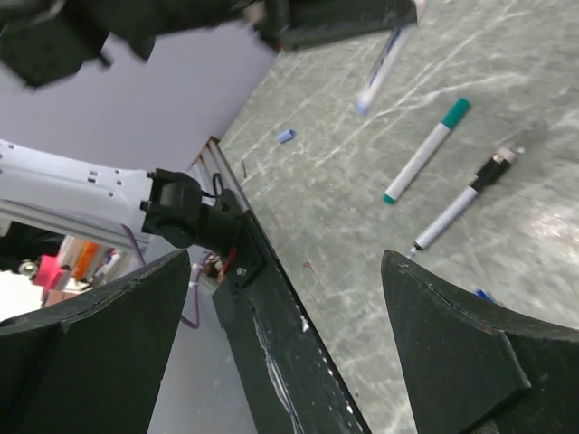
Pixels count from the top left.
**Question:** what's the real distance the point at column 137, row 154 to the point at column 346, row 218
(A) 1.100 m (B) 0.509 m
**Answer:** B

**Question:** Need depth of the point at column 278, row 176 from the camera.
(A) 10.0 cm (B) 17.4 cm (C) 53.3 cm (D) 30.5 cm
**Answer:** C

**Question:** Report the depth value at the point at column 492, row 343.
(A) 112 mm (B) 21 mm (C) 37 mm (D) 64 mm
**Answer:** D

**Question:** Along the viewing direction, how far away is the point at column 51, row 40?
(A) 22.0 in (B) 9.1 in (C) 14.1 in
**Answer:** B

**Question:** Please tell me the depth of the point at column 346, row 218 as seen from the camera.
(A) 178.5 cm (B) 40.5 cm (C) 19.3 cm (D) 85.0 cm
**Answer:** B

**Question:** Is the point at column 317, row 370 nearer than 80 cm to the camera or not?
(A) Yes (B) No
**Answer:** A

